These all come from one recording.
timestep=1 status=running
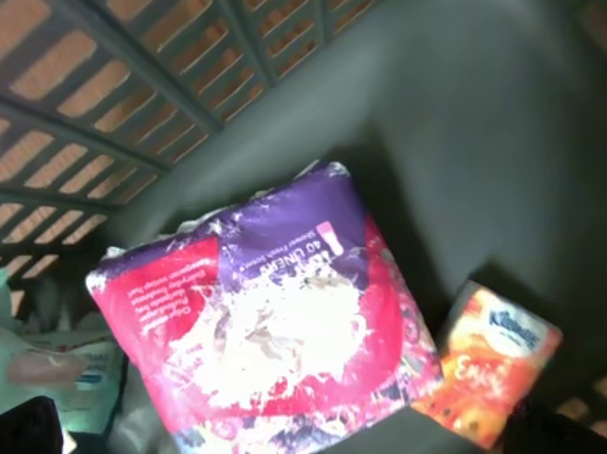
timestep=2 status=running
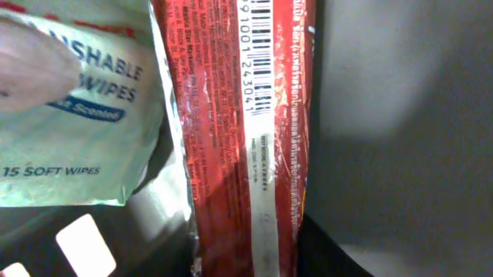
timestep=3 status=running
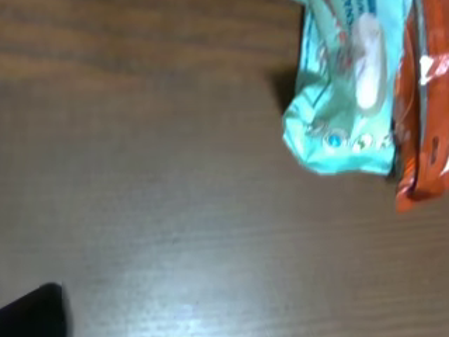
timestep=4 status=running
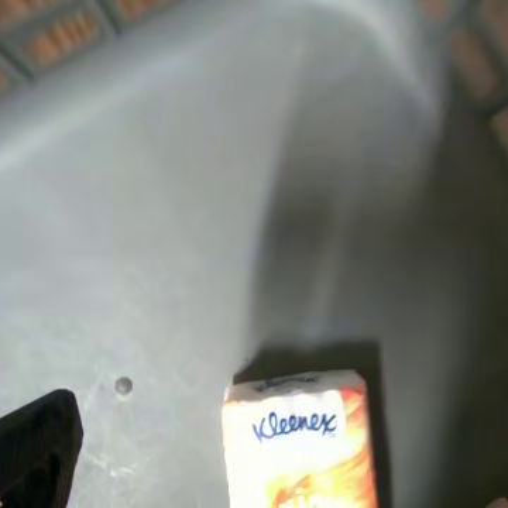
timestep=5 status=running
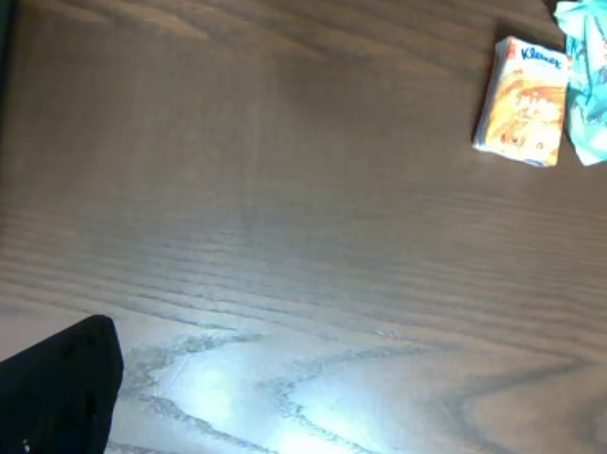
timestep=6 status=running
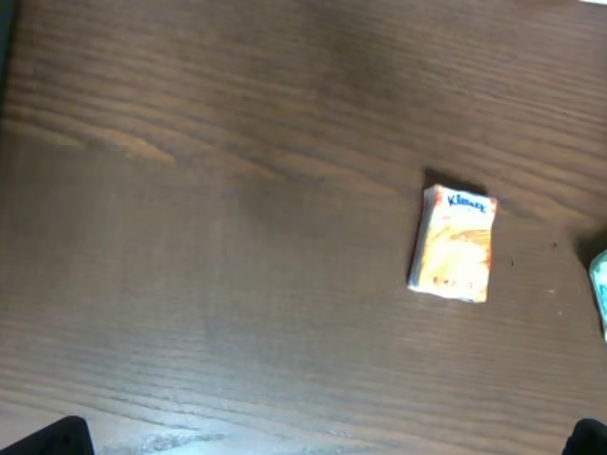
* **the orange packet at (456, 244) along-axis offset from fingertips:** 0.237 meters
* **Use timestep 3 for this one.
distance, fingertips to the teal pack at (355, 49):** 0.136 meters
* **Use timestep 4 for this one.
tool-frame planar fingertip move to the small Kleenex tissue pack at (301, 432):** 0.002 meters to the right, 0.051 meters down
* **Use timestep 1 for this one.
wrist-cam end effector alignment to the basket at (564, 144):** 0.150 meters to the right, 0.019 meters up
